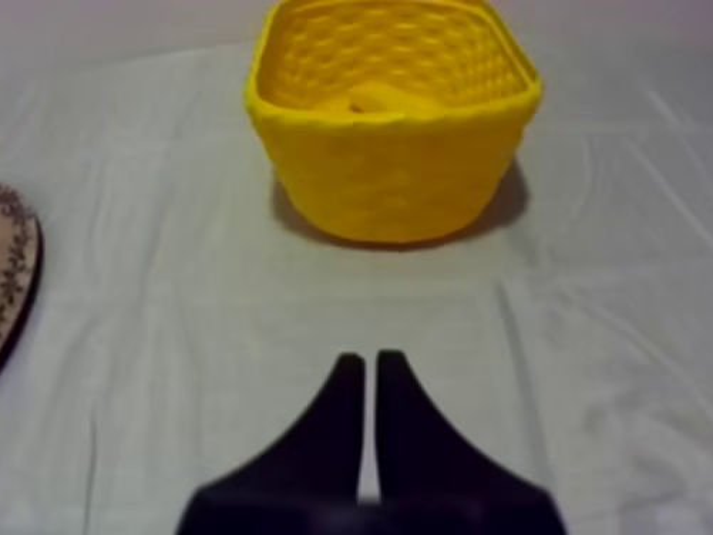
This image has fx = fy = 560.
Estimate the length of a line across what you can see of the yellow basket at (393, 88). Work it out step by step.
Real size ≈ 15.8 cm
Edges: (254, 121), (527, 121)
Apparent size = 527 - 254 = 273 px
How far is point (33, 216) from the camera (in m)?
0.371
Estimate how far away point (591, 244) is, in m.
0.374
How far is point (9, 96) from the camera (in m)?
0.539
